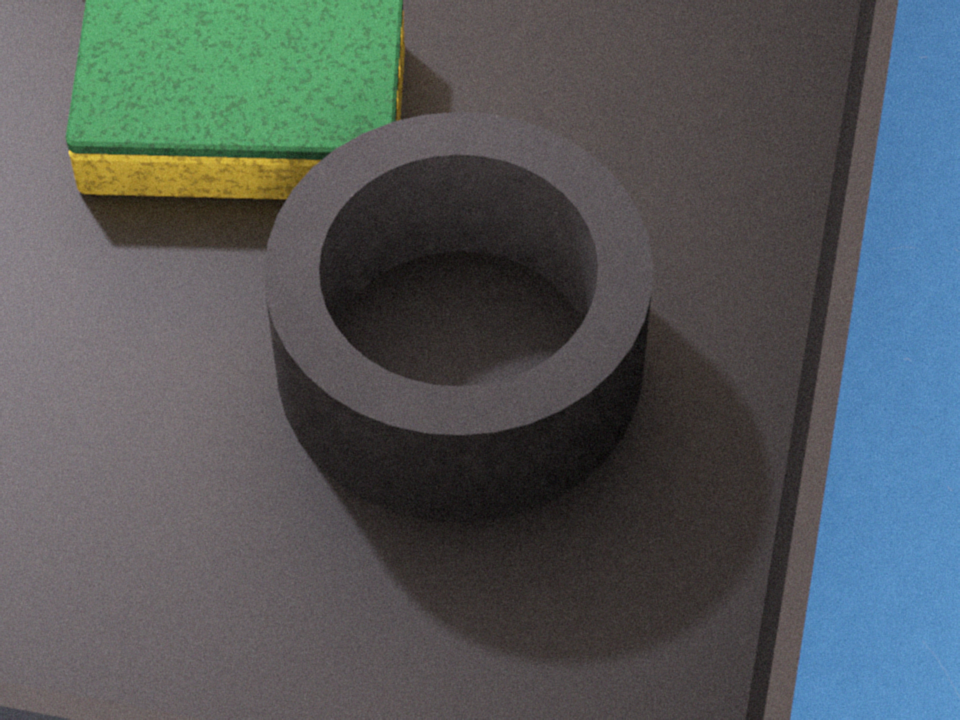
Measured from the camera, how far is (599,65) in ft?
2.581

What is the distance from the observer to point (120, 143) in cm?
73.8

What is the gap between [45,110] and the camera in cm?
77.8

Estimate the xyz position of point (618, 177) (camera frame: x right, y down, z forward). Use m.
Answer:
(0.042, -0.055, 0.764)

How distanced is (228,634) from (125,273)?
4.84 inches

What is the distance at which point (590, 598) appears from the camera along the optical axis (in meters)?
0.689

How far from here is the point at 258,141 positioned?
2.420 ft

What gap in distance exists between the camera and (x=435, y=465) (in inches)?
26.60

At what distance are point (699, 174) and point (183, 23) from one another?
0.162 meters

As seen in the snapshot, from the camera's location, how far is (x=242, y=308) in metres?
0.739

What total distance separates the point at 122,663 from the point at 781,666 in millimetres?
241

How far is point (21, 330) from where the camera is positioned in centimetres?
73.5

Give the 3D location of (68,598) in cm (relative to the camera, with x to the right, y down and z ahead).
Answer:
(-11.2, 6.5, 69.0)

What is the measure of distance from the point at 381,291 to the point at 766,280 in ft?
0.371

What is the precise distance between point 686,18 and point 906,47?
0.228ft

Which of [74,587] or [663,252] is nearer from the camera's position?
[74,587]

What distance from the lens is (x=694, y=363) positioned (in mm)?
729

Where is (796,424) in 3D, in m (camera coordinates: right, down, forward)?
(0.083, 0.017, 0.665)

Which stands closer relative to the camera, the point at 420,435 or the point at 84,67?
the point at 420,435

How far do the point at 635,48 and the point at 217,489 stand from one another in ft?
0.652
